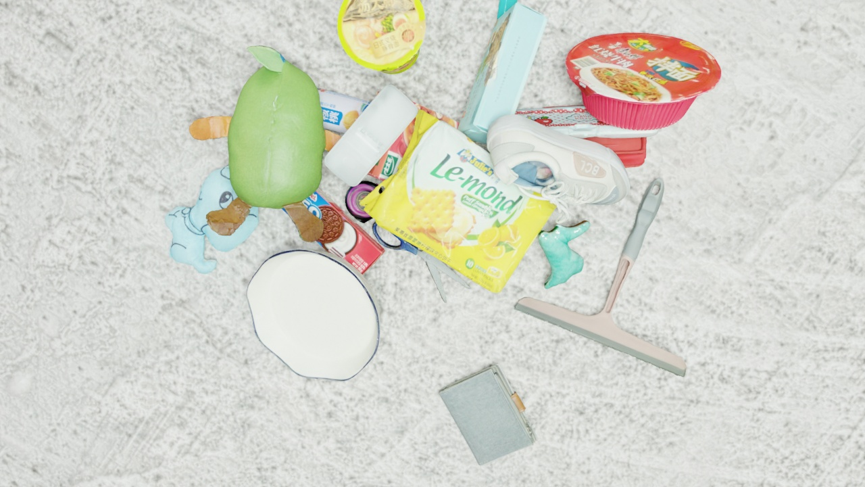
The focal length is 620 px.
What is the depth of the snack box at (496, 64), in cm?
82.9
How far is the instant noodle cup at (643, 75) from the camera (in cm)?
81.2
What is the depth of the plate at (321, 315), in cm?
88.3
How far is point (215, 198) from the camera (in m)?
0.881
